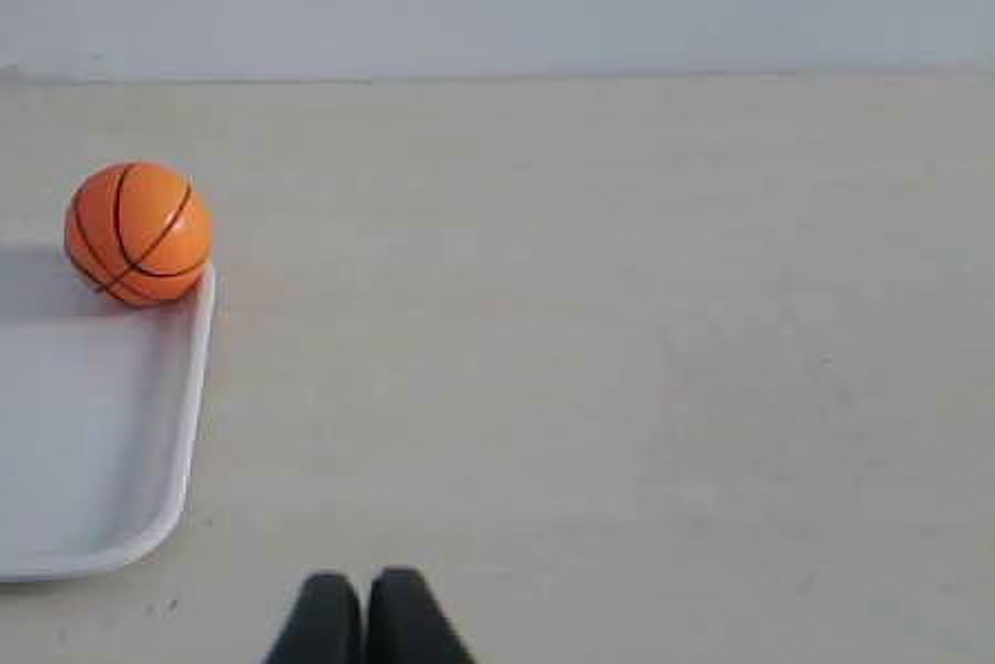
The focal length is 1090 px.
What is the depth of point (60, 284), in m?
0.480
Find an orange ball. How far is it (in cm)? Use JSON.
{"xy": [138, 222], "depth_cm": 42.3}
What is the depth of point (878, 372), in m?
0.417
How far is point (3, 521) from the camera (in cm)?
36.8
